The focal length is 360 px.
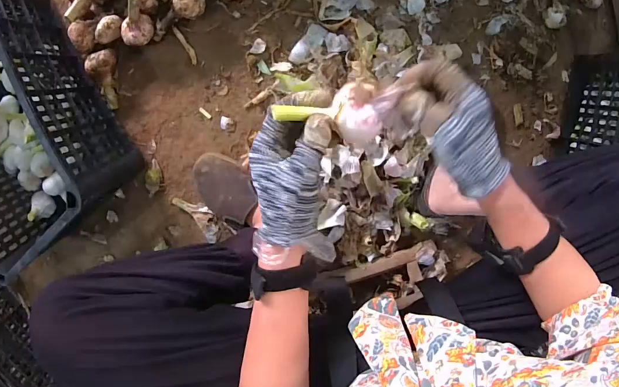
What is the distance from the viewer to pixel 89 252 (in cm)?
64.6

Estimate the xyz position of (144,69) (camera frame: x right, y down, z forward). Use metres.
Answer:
(-0.294, -0.214, 0.557)

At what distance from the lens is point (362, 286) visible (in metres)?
0.70

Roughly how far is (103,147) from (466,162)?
20.95 inches

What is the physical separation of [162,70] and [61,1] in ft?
0.96

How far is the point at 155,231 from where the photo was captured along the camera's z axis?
636 mm

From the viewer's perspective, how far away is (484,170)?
0.886 ft

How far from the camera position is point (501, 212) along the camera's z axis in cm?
29.0

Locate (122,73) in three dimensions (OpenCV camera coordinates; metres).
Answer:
(-0.339, -0.207, 0.553)

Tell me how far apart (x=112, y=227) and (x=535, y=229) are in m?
0.71

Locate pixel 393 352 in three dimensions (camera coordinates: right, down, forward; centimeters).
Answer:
(7.3, 14.2, 28.8)

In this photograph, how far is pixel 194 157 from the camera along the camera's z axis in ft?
1.97

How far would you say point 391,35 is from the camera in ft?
1.78

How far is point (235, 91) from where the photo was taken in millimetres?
571

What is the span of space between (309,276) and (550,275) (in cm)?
24.6

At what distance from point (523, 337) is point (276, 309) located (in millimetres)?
317

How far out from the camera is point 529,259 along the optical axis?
297 mm
